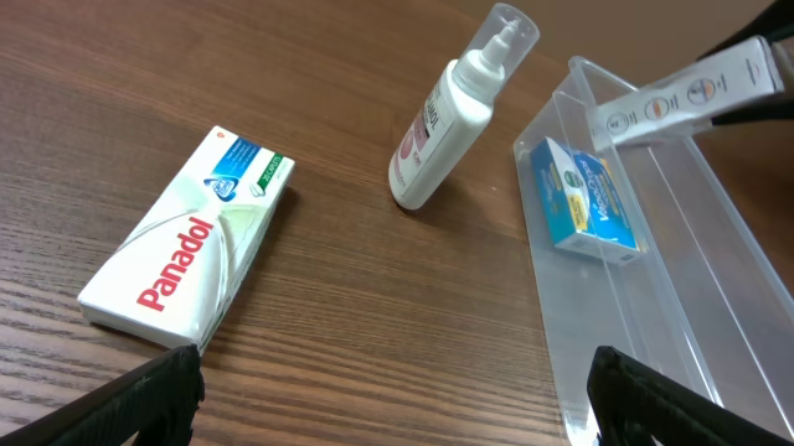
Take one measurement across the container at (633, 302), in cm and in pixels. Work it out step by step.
Actual size ≈ 15.9 cm
Edges: (535, 272), (753, 236)
Size in pixels = √((753 - 535)² + (272 - 236)²) = 221 px
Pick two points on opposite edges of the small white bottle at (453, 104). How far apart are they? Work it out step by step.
Actual size ≈ 3.9 cm
Edges: (432, 92), (487, 124)
Size in pixels = √((487 - 432)² + (124 - 92)²) = 64 px
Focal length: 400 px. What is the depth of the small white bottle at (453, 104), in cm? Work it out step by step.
Depth = focal length × actual size / size in pixels = 400 × 3.9 / 64 = 24.4 cm
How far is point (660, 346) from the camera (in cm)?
21.0
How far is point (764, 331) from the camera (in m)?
0.268
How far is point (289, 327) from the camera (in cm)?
21.5
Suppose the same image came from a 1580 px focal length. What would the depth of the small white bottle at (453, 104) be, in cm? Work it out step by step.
Depth = focal length × actual size / size in pixels = 1580 × 3.9 / 64 = 96.3 cm
